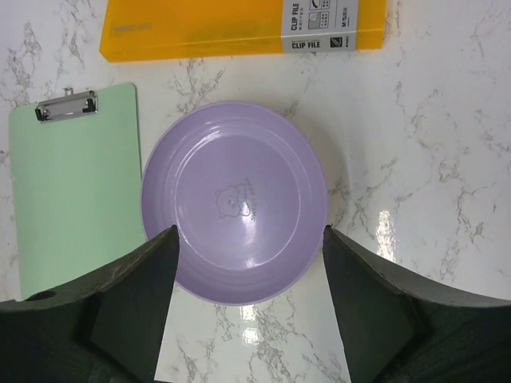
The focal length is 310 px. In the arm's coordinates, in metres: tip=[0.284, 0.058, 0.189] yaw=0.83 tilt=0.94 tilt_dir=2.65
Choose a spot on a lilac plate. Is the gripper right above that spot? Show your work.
Lilac plate: pixel (233, 175)
Going straight down, the gripper lands at: (306, 218)
Offset right in the image ~ -0.075 m
Offset up in the image ~ 0.045 m
Image right, in the arm's axes = (cos(yaw), sin(yaw)) = (cos(0.83), sin(0.83)) = (0.675, 0.738)
Image up, in the arm's axes = (-sin(yaw), cos(yaw)) = (-0.738, 0.675)
Move = offset right * image right + offset up * image up = -0.075 * (0.675, 0.738) + 0.045 * (-0.738, 0.675) = (-0.084, -0.025) m
New position = tip + move = (0.284, 0.058) + (-0.084, -0.025) = (0.200, 0.033) m
Length of the move = sqrt((-0.084)**2 + (-0.025)**2) = 0.088 m
Lined up (within 0.02 m)? 0.088 >= 0.02, so no
